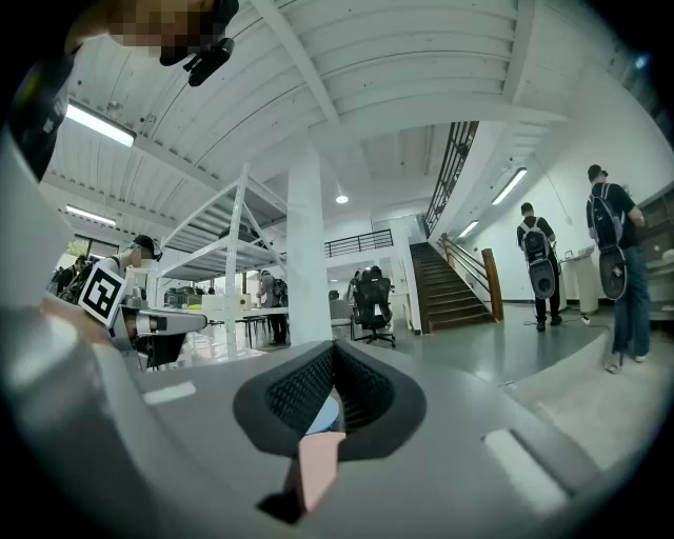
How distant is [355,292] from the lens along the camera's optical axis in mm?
2337

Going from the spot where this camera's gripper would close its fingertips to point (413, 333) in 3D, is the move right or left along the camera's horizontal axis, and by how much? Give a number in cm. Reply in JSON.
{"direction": "right", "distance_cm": 130.0}

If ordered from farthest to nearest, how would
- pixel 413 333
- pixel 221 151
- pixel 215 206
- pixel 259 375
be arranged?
pixel 413 333, pixel 221 151, pixel 215 206, pixel 259 375

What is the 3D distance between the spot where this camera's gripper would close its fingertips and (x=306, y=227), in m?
1.195

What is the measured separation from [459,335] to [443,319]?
0.556m

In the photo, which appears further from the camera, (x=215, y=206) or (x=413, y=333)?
(x=413, y=333)

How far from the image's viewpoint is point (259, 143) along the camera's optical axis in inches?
62.49

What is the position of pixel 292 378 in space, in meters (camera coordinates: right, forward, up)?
(-0.021, 0.067, -0.053)

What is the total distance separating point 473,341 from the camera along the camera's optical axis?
158.1 cm

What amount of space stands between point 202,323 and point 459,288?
397.9 centimetres

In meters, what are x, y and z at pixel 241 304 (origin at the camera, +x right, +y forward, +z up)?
(-0.607, 0.923, -0.231)

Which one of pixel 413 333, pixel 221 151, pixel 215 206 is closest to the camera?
pixel 215 206

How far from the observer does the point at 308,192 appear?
129.1 cm

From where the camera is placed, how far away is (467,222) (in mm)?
3521

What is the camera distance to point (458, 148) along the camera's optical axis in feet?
7.250

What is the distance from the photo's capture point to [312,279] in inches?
45.02

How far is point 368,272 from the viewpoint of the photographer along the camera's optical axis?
2313mm

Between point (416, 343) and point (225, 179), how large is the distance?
3.749 m

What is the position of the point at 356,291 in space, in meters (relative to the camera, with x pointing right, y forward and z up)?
(0.279, 2.312, -0.329)

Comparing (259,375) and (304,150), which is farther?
(304,150)

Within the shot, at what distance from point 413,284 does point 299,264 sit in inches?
87.18

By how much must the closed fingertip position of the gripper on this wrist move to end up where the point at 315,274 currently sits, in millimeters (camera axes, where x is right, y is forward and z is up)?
(-151, 1043, 11)

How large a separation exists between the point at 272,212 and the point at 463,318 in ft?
10.445

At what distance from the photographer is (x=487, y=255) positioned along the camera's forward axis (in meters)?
2.143

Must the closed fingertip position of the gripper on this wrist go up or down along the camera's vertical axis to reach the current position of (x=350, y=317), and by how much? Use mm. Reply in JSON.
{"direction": "down", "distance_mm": 685}

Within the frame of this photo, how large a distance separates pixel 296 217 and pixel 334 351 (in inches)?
51.49
